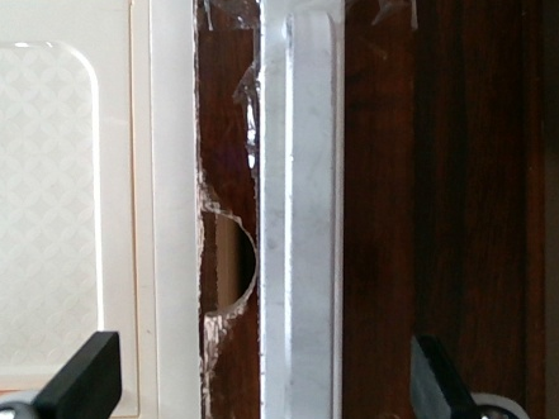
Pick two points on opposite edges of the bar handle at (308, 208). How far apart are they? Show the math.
Actual span ~ 2.6 cm
Opposite edges: (259, 208), (342, 208)
Span in pixels = 342 - 259 = 83 px
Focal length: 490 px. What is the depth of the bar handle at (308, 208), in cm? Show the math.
Distance from the camera = focal length * actual span / span in pixels = 490 * 2.6 / 83 = 15.3 cm
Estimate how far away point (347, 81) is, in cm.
17.4
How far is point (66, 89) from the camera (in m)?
0.300
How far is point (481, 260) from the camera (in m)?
0.296
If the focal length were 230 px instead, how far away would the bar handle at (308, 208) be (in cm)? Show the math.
Distance from the camera = focal length * actual span / span in pixels = 230 * 2.6 / 83 = 7.2 cm
